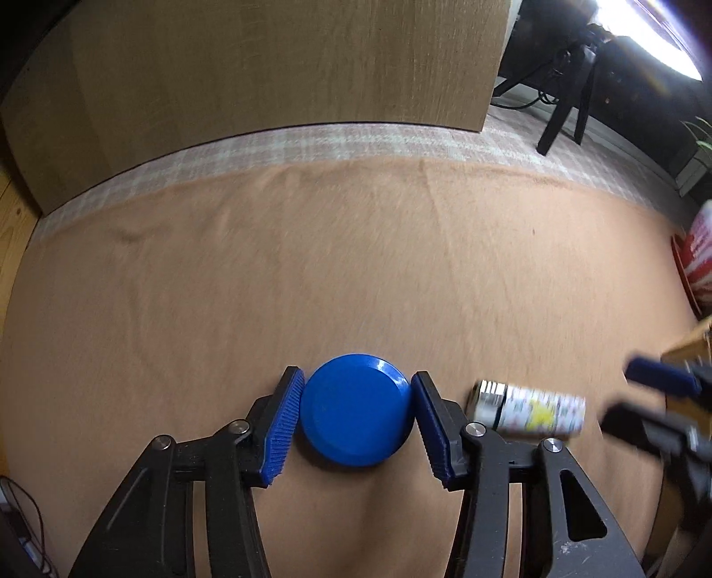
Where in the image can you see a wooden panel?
(267, 67)

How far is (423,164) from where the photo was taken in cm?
18.0

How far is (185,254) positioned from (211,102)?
5.43 inches

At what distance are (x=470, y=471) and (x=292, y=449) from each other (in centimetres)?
8.4

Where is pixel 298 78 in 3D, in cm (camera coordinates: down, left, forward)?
(-17.7, 4.6, 15.9)

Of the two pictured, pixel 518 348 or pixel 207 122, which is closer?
pixel 518 348

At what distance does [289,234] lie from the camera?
0.503 feet

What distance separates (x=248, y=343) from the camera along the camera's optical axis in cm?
13.0

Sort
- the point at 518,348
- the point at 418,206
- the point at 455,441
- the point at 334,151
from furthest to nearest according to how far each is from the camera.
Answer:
1. the point at 334,151
2. the point at 418,206
3. the point at 518,348
4. the point at 455,441

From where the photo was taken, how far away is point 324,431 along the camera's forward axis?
0.331ft

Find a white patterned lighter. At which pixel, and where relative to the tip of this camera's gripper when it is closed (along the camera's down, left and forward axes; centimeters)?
(530, 409), offset (2.1, -8.9, -1.9)

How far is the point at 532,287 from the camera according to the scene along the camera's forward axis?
149 millimetres

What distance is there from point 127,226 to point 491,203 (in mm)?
279

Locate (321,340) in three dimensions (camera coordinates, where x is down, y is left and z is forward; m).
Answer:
(0.019, 0.017, 0.132)

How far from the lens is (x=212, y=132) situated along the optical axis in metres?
0.184

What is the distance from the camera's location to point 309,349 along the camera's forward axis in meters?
0.130

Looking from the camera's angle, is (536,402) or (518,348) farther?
(518,348)

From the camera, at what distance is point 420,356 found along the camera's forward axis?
0.131 metres

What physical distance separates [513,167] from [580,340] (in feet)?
0.508

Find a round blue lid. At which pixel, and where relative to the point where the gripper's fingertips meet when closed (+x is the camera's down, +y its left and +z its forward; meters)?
(354, 411), offset (0.008, 0.001, -0.029)
